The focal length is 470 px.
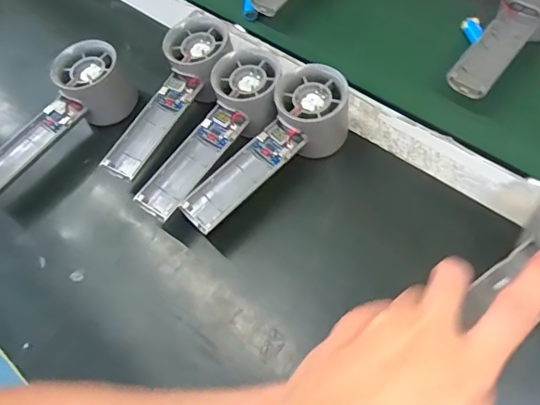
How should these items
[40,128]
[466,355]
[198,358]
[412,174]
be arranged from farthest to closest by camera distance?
[40,128]
[412,174]
[198,358]
[466,355]

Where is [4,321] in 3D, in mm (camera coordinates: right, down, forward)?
(-192, 86, 359)

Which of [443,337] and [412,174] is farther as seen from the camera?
[412,174]

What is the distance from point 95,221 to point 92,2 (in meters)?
0.297

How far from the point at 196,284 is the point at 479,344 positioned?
213mm

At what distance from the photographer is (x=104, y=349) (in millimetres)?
350

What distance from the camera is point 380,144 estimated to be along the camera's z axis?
389 millimetres

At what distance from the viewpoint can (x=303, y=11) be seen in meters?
0.520

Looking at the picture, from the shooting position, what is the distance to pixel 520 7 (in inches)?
15.59

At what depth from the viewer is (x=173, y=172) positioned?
37.5 centimetres

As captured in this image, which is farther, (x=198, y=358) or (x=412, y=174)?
(x=412, y=174)

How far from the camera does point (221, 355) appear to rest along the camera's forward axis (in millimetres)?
331

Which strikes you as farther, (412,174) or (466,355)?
(412,174)

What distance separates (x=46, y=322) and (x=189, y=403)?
0.178 metres

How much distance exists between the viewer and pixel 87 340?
35.4 cm

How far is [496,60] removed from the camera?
1.253 ft

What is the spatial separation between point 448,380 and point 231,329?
0.571ft

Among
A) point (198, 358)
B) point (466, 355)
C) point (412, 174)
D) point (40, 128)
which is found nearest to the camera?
point (466, 355)

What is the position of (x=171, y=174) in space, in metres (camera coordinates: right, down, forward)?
(-0.078, -0.023, 0.375)

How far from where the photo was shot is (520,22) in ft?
1.293

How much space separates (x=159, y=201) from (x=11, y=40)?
33.8 centimetres

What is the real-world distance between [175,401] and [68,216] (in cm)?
21.8

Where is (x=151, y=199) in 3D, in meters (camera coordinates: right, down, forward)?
(-0.091, -0.003, 0.368)
